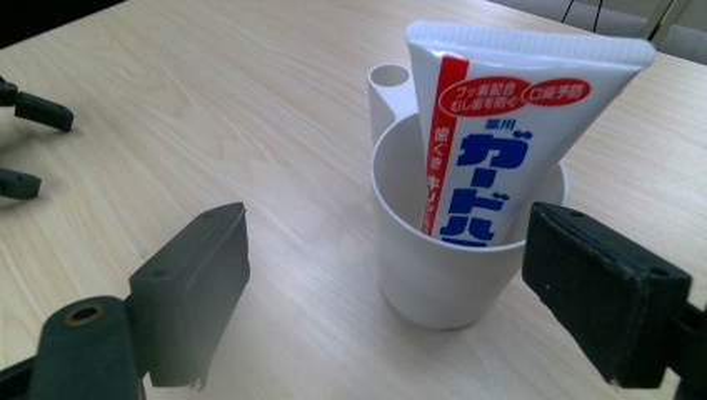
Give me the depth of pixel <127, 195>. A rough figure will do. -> 28 cm
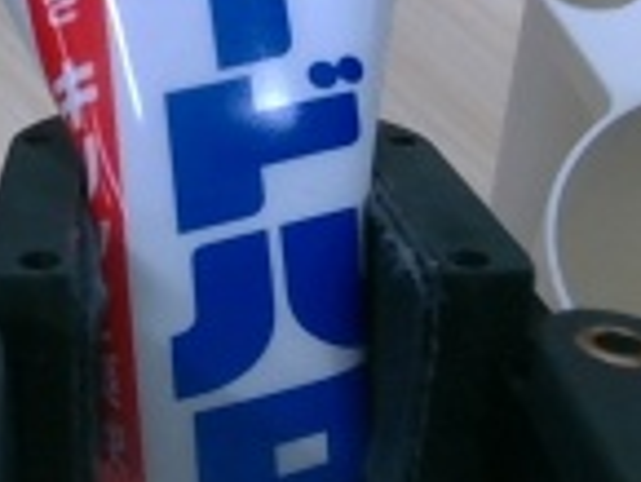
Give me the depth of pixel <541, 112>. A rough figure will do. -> 21 cm
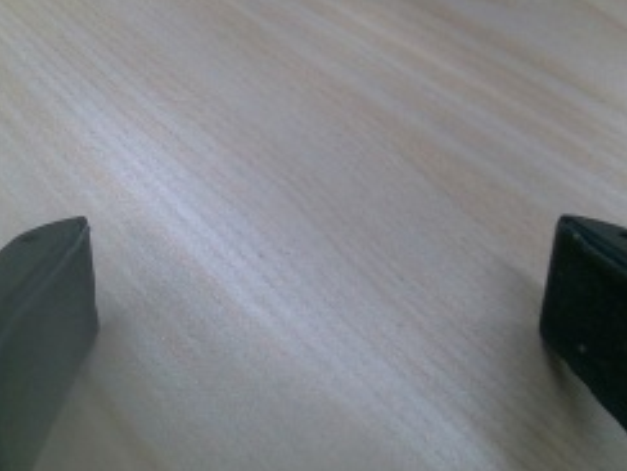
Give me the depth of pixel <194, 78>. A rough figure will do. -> 13 cm
